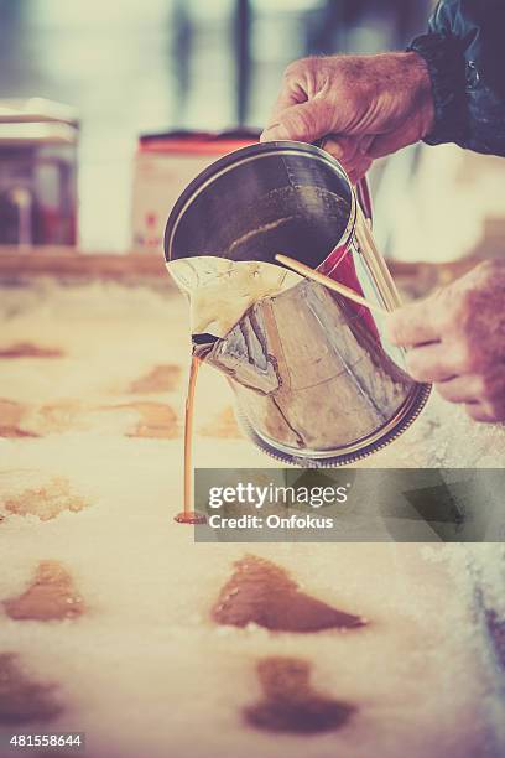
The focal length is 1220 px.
In this picture, how far from the camera is the wooden stirring stick seen at column 328, row 283? Report lengths in meters. Format: JSON -> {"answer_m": 0.720}
In this picture, how far from the camera is the stainless steel pot seen at column 303, row 326? Report lengths in meters. Format: JSON -> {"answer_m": 0.758}
In this picture, how far from the camera is the spot at pixel column 135, row 524? Report lengths in meters. Format: JSON -> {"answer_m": 0.821}
In this picture, how far from the camera is the spot at pixel column 425, row 102? Report lengths in meters. Format: JSON -> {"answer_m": 0.923}
In this picture, how far from the camera is the spot at pixel column 315, row 160? Report lengths in meters. Format: JSON -> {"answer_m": 0.760}
